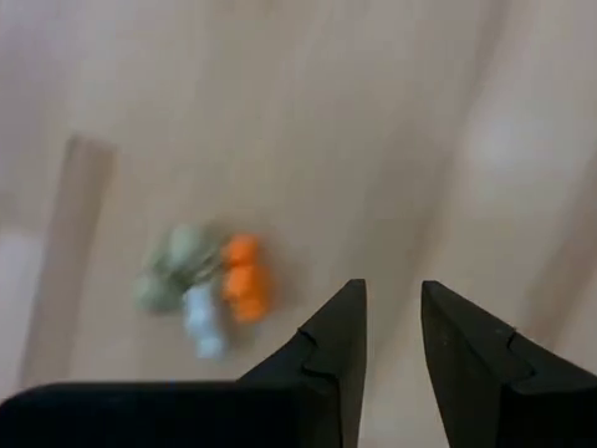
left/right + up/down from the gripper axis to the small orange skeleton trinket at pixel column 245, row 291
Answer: Move the gripper 6 cm to the left and 3 cm down.
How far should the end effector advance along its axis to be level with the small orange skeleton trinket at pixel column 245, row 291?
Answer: About 5 cm along the axis.
